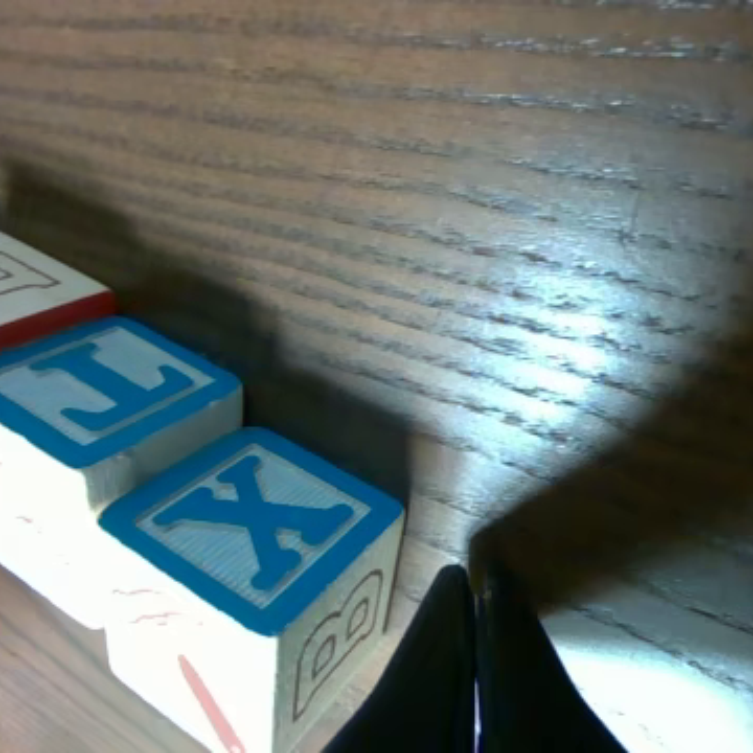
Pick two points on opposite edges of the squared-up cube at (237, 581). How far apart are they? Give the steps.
Real span ≈ 4.3 cm
Edges: (146, 700), (327, 464)
Span in the image = √((327 − 146)² + (700 − 464)²) = 297 px
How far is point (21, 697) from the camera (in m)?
0.222
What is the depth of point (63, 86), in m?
0.101
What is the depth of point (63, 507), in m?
0.089
